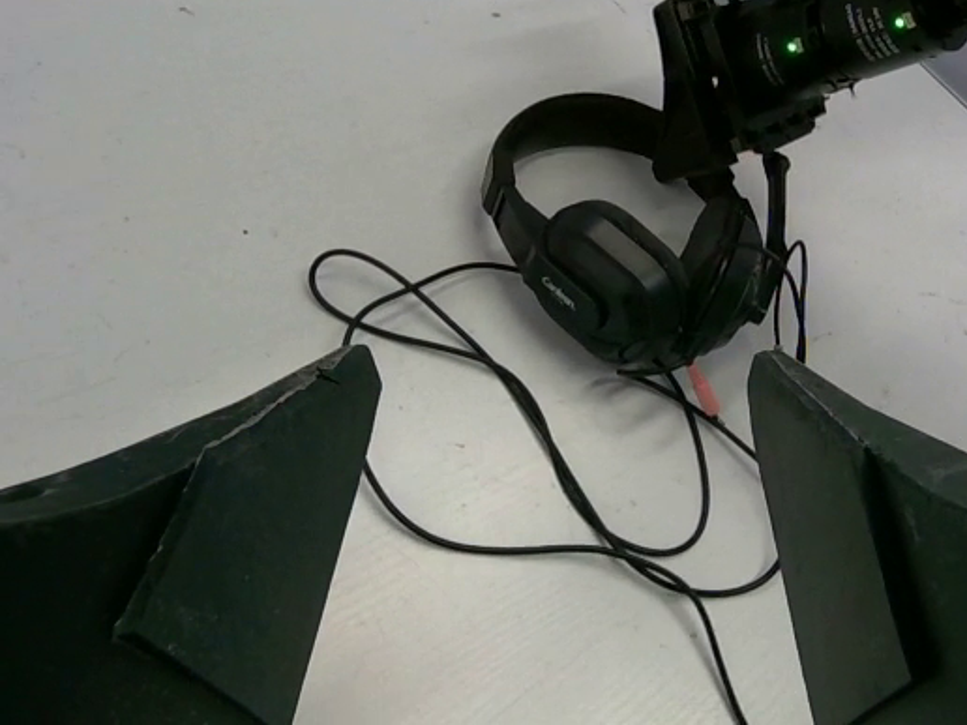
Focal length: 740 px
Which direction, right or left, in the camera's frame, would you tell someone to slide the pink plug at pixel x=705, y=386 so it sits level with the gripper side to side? left
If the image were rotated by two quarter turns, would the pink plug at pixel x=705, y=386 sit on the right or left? left
